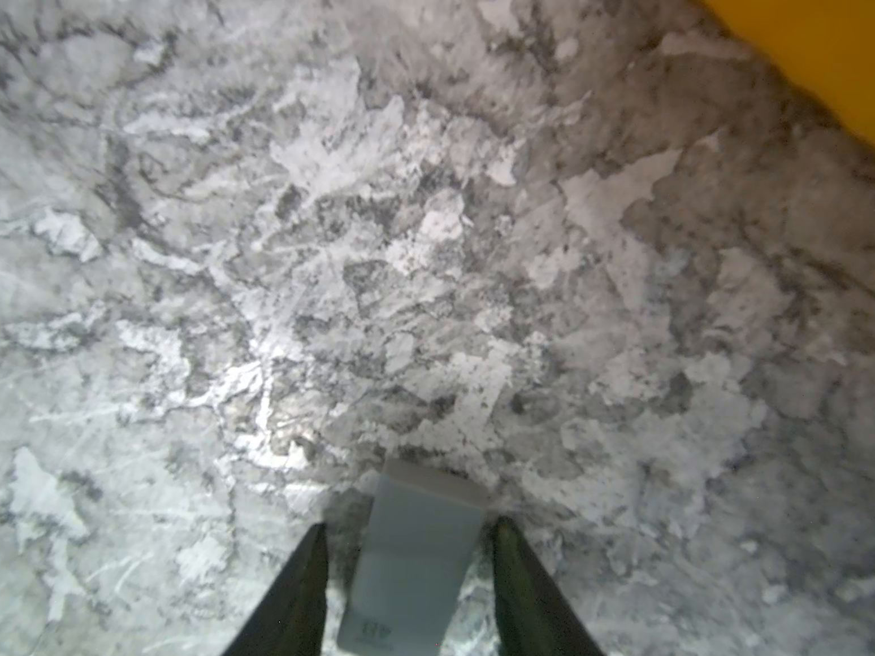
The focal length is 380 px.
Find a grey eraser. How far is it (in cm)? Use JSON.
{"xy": [427, 516], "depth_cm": 8.5}
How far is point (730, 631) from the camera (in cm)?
10.0
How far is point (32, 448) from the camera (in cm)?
9.8
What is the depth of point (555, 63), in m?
0.083
